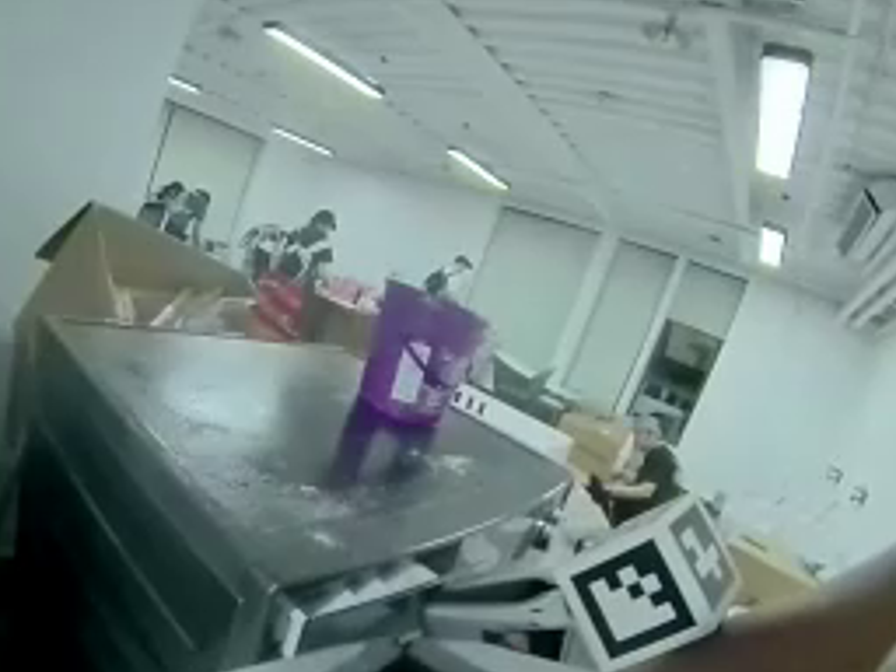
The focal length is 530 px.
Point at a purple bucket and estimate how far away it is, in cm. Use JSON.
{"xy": [425, 344], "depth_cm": 71.2}
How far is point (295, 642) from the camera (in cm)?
32.9
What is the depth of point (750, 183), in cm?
322.5
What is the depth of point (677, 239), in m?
4.690
